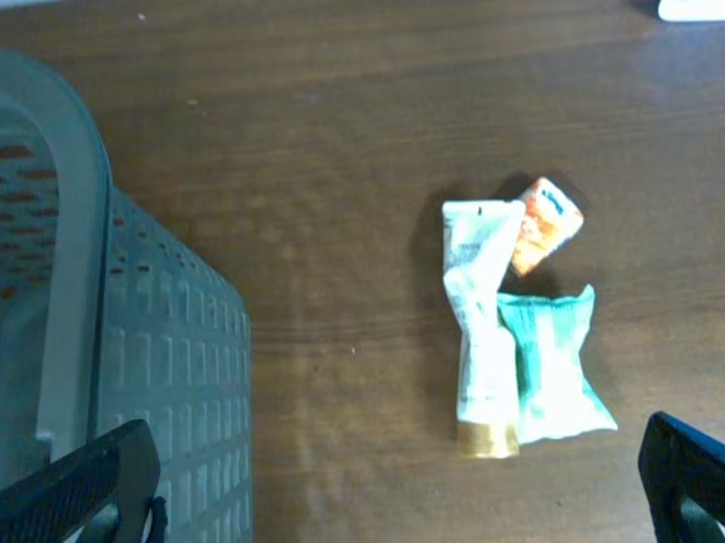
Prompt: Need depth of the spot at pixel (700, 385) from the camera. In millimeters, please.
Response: 385 mm

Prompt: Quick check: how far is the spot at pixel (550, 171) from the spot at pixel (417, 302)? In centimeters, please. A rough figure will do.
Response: 17 cm

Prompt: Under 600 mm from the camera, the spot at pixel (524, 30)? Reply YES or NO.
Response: YES

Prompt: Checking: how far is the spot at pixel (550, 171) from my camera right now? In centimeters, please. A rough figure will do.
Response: 44 cm

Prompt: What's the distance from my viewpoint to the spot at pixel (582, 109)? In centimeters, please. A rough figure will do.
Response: 45 cm

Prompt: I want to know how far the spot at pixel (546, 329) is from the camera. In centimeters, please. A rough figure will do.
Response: 37 cm

